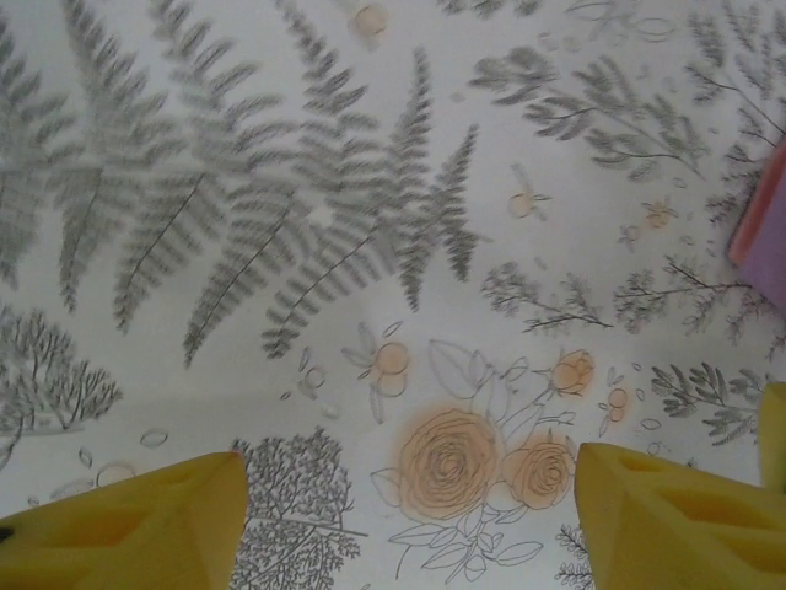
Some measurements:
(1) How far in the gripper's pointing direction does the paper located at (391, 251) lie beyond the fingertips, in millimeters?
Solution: 68
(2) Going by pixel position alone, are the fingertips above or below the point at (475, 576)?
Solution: above
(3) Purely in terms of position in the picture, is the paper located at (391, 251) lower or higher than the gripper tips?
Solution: higher
